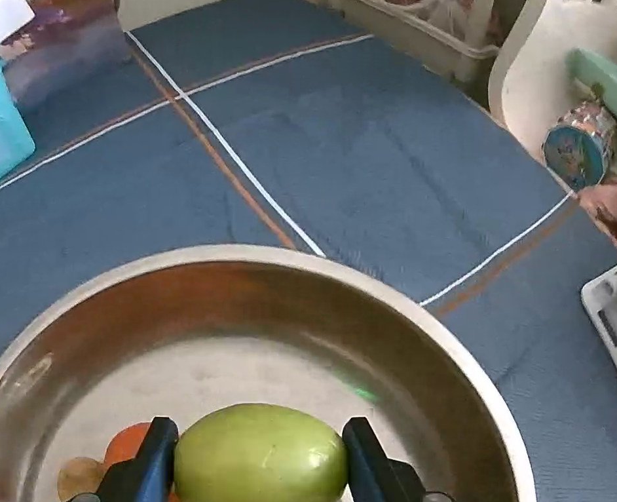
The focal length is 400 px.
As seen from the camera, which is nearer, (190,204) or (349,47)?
(190,204)

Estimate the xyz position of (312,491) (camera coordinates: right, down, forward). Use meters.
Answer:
(0.002, 0.060, 0.089)

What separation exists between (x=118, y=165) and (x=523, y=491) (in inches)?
10.60

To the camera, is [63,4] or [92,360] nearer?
[92,360]

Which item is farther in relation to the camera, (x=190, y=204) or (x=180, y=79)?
(x=180, y=79)

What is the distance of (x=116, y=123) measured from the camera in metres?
0.26

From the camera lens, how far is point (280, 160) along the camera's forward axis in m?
0.23

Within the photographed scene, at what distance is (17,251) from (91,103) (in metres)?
0.15

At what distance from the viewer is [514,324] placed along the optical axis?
7.14 inches

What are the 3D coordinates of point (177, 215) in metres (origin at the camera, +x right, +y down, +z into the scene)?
(-0.069, -0.020, 0.208)

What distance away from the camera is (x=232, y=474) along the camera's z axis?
3.39 inches

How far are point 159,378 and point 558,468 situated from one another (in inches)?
7.46

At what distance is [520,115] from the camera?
0.28 metres

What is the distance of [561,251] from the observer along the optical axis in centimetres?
21.0

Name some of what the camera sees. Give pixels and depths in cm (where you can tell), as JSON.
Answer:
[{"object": "steel bowl", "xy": [245, 280], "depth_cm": 16.0}, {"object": "white chair", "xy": [579, 4]}, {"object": "green fruit", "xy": [261, 476], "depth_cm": 8.7}]

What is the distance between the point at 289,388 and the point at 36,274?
151 mm

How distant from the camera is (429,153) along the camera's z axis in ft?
0.81

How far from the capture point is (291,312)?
163 millimetres
